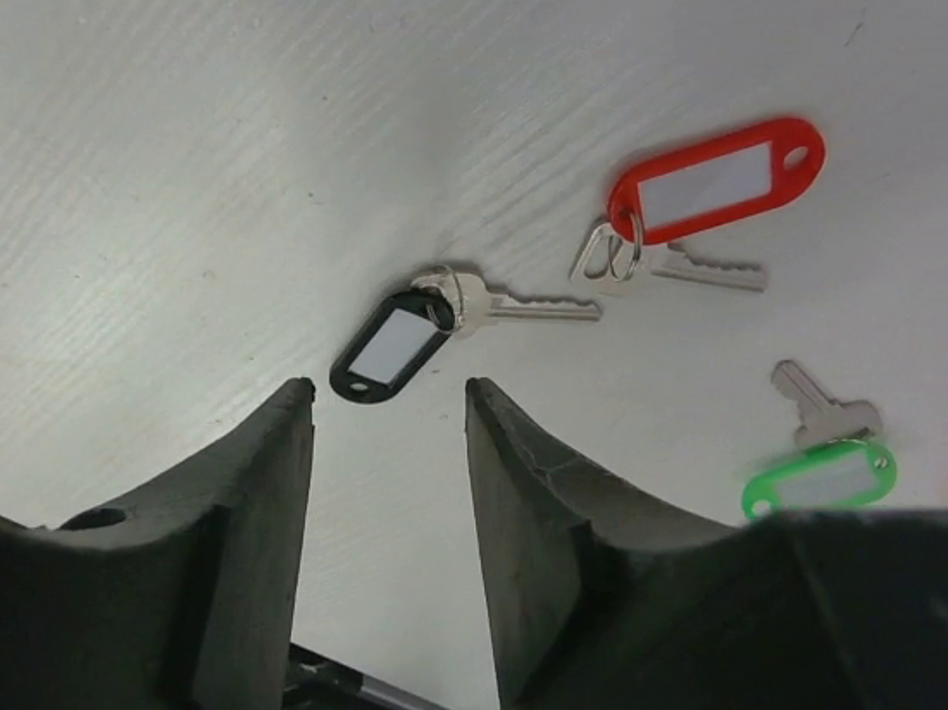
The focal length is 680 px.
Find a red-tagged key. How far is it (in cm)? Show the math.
Location: (711, 183)
Edges: (608, 216), (824, 148)
Size in the image = √((824 - 608)² + (216 - 148)²) = 226 px
Actual size ≈ 4.9 cm
Distance from the camera = focal length · actual size / size in the image = 680 · 4.9 / 226 = 14.7 cm
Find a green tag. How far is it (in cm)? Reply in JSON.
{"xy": [840, 474], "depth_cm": 21.9}
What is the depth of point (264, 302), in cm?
18.1
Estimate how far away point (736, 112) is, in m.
0.146
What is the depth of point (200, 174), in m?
0.155
